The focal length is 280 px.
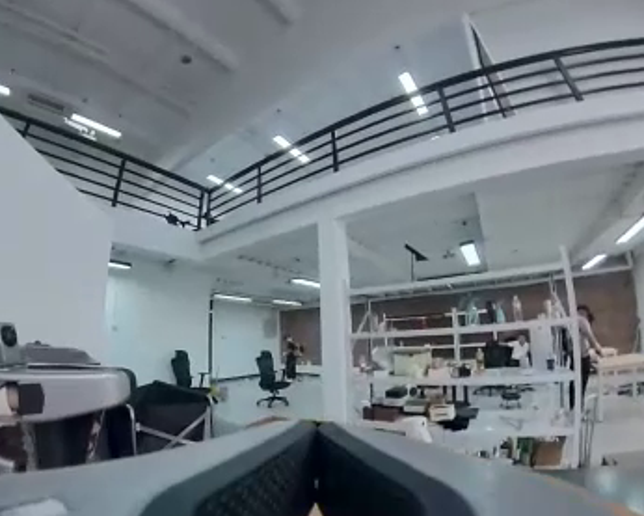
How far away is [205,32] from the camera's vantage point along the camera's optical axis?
4.017 metres

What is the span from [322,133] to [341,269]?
1.779 metres

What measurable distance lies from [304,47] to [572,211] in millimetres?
4561

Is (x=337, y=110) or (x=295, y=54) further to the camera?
(x=337, y=110)

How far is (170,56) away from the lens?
13.778ft

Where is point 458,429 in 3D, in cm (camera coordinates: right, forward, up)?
(113.0, 193.1, -138.6)

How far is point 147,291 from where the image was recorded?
4313 millimetres

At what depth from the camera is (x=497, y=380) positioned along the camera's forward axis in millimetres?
1853

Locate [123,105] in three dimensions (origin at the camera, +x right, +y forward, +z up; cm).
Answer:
(-417.5, 490.5, 331.6)

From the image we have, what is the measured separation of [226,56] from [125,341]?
5.174 meters

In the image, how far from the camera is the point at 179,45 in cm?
403.3

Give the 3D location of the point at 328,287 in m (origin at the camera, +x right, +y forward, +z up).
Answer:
(0.064, 2.722, -0.290)

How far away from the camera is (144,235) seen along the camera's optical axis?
3482 mm

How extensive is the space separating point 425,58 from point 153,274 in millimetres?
6043

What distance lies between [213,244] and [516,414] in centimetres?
415.0

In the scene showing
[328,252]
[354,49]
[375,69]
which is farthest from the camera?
[375,69]

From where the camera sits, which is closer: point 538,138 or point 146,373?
point 538,138

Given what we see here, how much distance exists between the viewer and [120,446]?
1036 millimetres

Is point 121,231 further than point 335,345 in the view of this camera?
Yes

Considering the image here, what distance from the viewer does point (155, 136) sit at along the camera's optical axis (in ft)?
19.177

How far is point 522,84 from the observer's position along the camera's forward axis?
226.3 centimetres

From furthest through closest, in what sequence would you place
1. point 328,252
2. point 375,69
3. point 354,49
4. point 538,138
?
point 375,69 > point 354,49 > point 328,252 > point 538,138

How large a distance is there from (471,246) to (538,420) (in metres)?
2.233
